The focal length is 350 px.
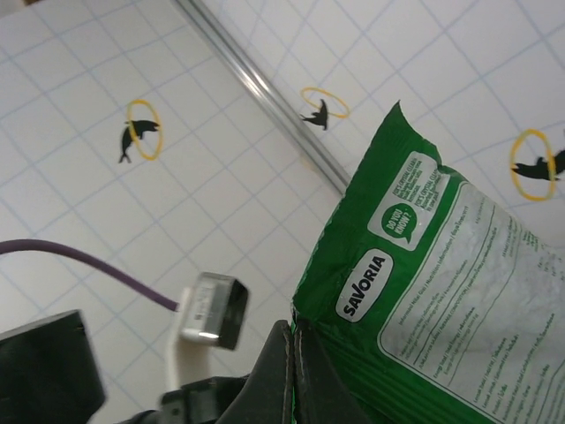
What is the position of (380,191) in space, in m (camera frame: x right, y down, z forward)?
(0.035, -0.008, 0.127)

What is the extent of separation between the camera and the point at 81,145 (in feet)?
1.88

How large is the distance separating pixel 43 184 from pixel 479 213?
0.62 metres

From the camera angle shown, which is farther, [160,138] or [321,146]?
[321,146]

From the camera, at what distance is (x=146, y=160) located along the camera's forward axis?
0.61 m

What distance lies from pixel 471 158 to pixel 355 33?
0.800 ft

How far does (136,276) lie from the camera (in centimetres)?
56.6

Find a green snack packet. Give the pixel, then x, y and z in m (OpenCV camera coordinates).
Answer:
(441,283), at (0.056, 0.025, 0.123)

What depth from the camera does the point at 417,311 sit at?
11.8cm

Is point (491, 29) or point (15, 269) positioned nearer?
point (491, 29)

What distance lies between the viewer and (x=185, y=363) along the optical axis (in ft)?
0.64

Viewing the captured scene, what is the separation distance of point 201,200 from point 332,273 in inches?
21.38

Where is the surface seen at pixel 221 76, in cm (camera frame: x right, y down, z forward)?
(-12.9, -27.1, 68.6)

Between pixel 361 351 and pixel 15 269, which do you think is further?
pixel 15 269

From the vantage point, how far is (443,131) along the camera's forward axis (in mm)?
492

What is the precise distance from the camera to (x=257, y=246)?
648mm

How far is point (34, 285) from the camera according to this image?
1.687 ft

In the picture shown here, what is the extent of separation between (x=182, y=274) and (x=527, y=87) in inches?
21.74
